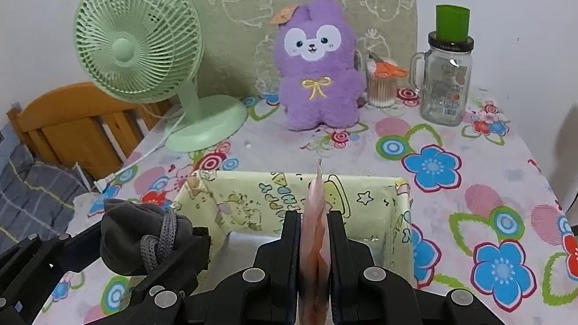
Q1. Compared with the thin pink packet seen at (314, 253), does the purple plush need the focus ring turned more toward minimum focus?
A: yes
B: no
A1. B: no

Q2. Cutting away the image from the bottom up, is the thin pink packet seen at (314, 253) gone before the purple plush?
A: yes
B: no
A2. A: yes

